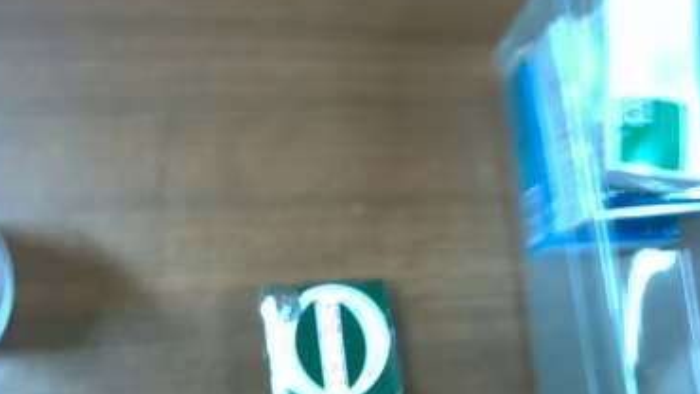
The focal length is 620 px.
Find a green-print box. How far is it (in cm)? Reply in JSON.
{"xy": [328, 322], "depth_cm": 29.9}
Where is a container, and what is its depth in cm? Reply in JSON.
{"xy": [699, 357], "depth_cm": 38.0}
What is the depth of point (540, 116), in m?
0.34
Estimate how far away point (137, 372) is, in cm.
29.6
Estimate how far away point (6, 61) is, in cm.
30.7
